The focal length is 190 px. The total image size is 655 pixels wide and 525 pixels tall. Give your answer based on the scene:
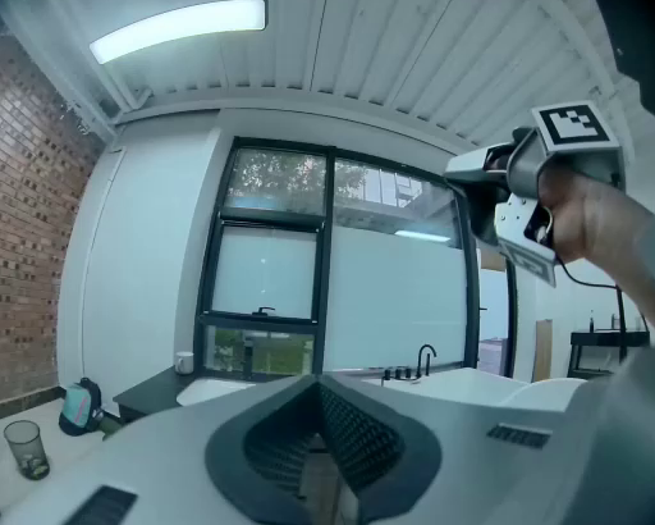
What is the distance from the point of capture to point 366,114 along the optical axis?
1.801 m

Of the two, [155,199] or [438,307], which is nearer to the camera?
[155,199]

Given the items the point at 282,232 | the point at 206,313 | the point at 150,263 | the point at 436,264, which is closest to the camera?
the point at 150,263

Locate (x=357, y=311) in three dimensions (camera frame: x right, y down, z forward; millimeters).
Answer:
(305, 494, 1887)

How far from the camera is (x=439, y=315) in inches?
82.96

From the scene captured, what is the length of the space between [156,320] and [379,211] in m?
2.408

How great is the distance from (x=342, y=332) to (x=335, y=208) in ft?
4.292

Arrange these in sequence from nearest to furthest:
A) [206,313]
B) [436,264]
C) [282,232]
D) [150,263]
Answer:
[150,263] < [206,313] < [282,232] < [436,264]

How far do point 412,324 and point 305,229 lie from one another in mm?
1560

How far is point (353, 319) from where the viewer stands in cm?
186.1

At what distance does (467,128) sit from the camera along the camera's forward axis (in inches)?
75.38

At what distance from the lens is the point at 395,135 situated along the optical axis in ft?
6.545

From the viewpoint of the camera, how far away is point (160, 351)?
1.076m

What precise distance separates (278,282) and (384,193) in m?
1.629

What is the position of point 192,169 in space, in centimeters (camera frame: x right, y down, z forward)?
(-120.8, -86.3, 145.2)

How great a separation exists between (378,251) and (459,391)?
1.554 m

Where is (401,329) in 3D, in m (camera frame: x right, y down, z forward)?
(0.805, 0.722, 1.955)

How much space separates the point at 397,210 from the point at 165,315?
2.553 metres

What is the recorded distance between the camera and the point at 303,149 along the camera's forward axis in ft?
7.039

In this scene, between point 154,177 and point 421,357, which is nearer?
point 154,177

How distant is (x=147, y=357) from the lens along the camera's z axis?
3.438 ft

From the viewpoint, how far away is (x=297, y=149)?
2132 millimetres

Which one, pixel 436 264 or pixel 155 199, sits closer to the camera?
pixel 155 199
